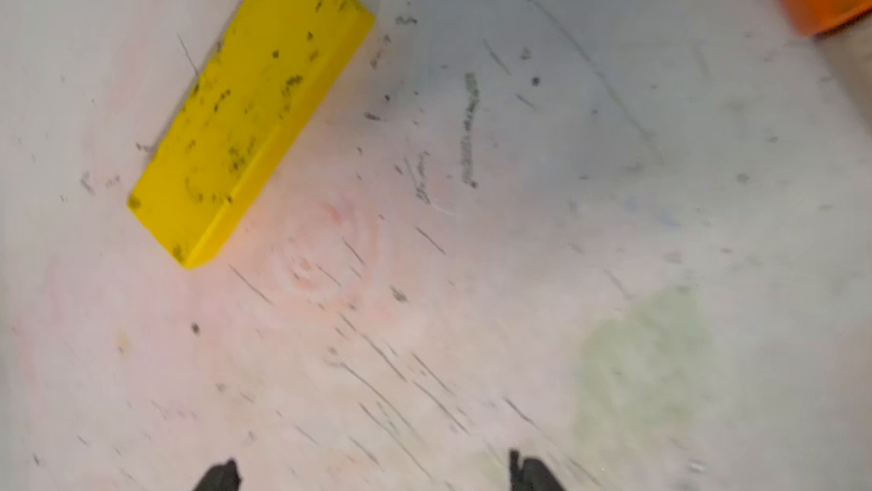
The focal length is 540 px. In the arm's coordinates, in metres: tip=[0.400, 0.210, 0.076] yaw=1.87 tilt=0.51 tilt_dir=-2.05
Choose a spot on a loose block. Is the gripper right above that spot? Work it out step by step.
Loose block: at (252, 104)
Going straight down, the gripper lands at: (448, 343)
Gap right in the picture ≈ -0.054 m
Gap up in the picture ≈ 0.063 m
Picture right, in the arm's axes = (cos(yaw), sin(yaw)) = (cos(1.87), sin(1.87)) = (-0.295, 0.956)
Picture up, in the arm's axes = (-sin(yaw), cos(yaw)) = (-0.956, -0.295)
Move = gap right · picture right + gap up · picture up = -0.054 · (-0.295, 0.956) + 0.063 · (-0.956, -0.295) = (-0.044, -0.070) m
Goal = tip + move = (0.400, 0.210) + (-0.044, -0.070) = (0.356, 0.140) m
Distance to move = √((-0.044)² + (-0.070)²) = 0.083 m
Lined up (within 0.02 m)? 0.083 ≥ 0.02, so no
